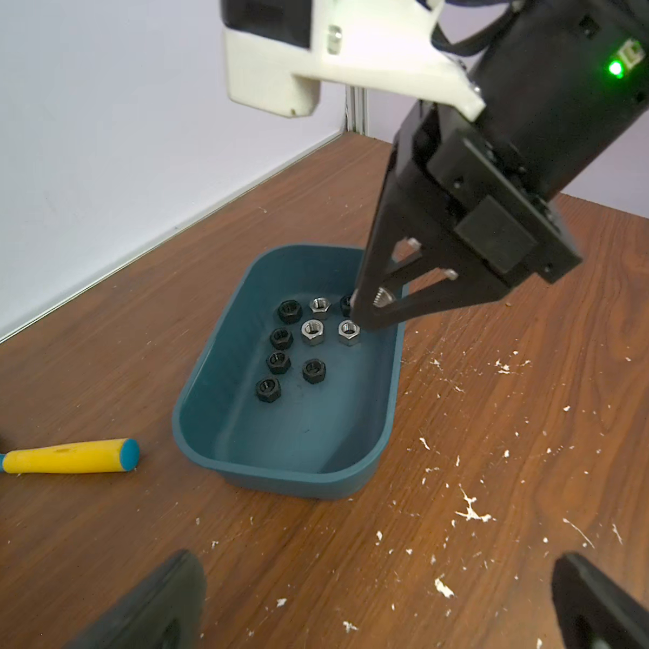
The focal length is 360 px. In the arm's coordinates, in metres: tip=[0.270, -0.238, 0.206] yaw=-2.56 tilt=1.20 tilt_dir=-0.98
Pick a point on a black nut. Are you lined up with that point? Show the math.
Black nut: pixel (312, 368)
Going straight down, the gripper lands at: (380, 645)
Gap right in the picture ≈ -0.065 m
Gap up in the picture ≈ 0.209 m
Picture right, in the arm's axes = (cos(yaw), sin(yaw)) = (cos(-2.56), sin(-2.56)) = (-0.836, -0.549)
Picture up, in the arm's axes = (-sin(yaw), cos(yaw)) = (0.549, -0.836)
Move = gap right × picture right + gap up × picture up = -0.065 × (-0.836, -0.549) + 0.209 × (0.549, -0.836) = (0.169, -0.139) m
Goal = tip + move = (0.270, -0.238) + (0.169, -0.139) = (0.439, -0.377) m
Length of the move = √(0.169² + (-0.139)²) = 0.219 m
Lined up (within 0.02 m)? 0.219 ≥ 0.02, so no
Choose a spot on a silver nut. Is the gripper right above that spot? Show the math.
Silver nut: pixel (312, 330)
Going straight down, the gripper lands at: (380, 645)
Gap right in the picture ≈ -0.070 m
Gap up in the picture ≈ 0.259 m
Picture right, in the arm's axes = (cos(yaw), sin(yaw)) = (cos(-2.56), sin(-2.56)) = (-0.836, -0.549)
Picture up, in the arm's axes = (-sin(yaw), cos(yaw)) = (0.549, -0.836)
Move = gap right × picture right + gap up × picture up = -0.070 × (-0.836, -0.549) + 0.259 × (0.549, -0.836) = (0.201, -0.178) m
Goal = tip + move = (0.270, -0.238) + (0.201, -0.178) = (0.471, -0.416) m
Length of the move = √(0.201² + (-0.178)²) = 0.268 m
Lined up (within 0.02 m)? 0.268 ≥ 0.02, so no
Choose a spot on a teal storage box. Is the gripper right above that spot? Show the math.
Teal storage box: pixel (304, 444)
Going straight down, the gripper lands at: (380, 645)
Gap right in the picture ≈ -0.064 m
Gap up in the picture ≈ 0.133 m
Picture right, in the arm's axes = (cos(yaw), sin(yaw)) = (cos(-2.56), sin(-2.56)) = (-0.836, -0.549)
Picture up, in the arm's axes = (-sin(yaw), cos(yaw)) = (0.549, -0.836)
Move = gap right × picture right + gap up × picture up = -0.064 × (-0.836, -0.549) + 0.133 × (0.549, -0.836) = (0.127, -0.076) m
Goal = tip + move = (0.270, -0.238) + (0.127, -0.076) = (0.397, -0.314) m
Length of the move = √(0.127² + (-0.076)²) = 0.148 m
Lined up (within 0.02 m)? 0.148 ≥ 0.02, so no
